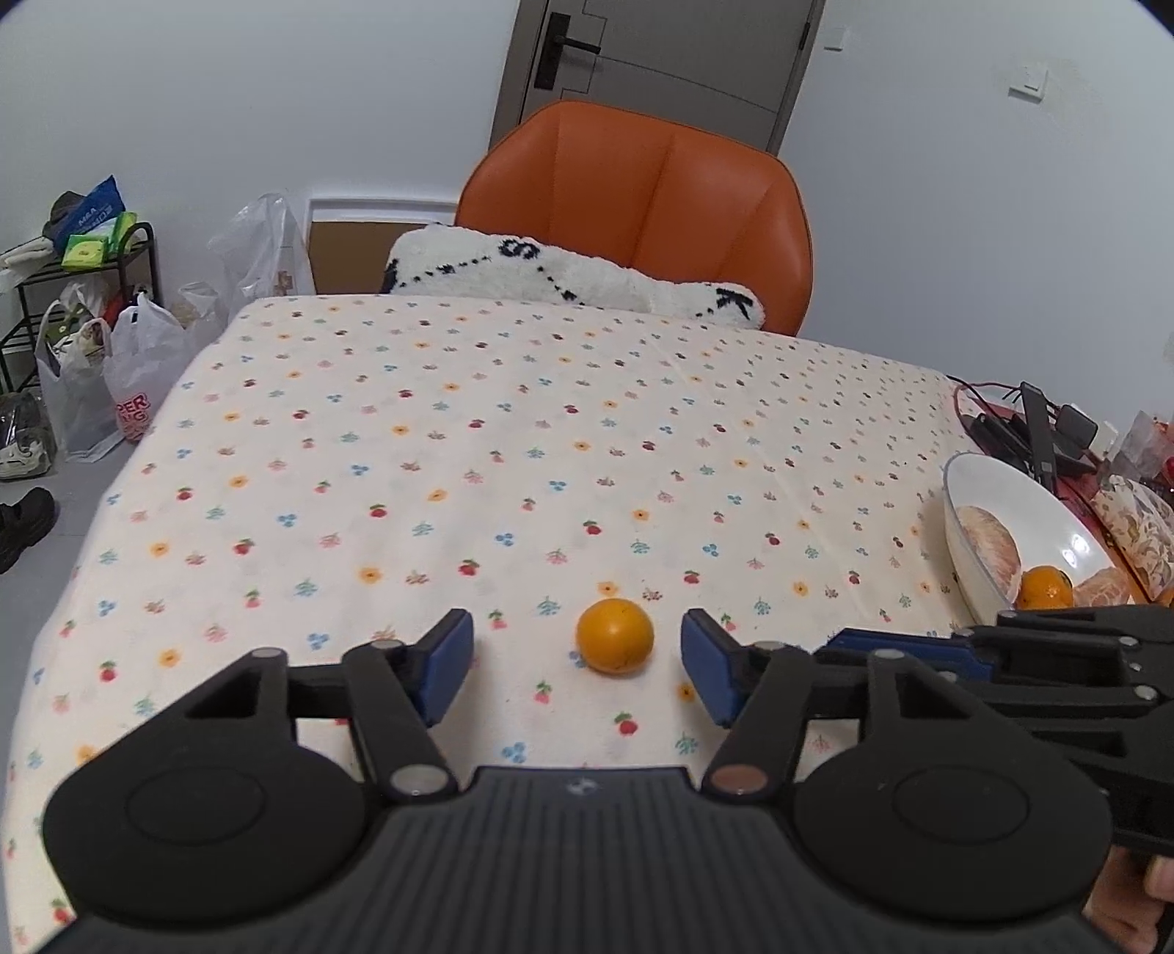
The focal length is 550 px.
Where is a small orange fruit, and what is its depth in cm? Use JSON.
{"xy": [613, 634], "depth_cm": 16.7}
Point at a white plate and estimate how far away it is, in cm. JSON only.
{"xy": [1045, 531], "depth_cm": 28.8}
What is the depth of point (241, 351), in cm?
26.8
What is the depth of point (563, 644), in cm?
18.2
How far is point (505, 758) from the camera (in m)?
0.15
